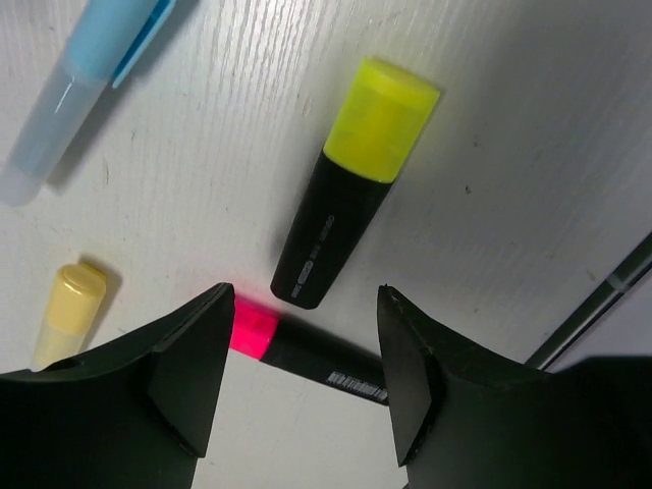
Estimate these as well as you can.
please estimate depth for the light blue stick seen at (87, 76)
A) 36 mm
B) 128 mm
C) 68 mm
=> B) 128 mm
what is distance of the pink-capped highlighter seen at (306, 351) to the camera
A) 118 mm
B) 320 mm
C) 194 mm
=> C) 194 mm
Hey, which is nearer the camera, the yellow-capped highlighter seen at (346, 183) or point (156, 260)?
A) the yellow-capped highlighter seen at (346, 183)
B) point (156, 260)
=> A) the yellow-capped highlighter seen at (346, 183)
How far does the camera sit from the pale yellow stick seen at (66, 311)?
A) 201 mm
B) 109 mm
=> A) 201 mm
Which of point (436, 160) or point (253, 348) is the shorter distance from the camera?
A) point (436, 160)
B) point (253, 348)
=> A) point (436, 160)
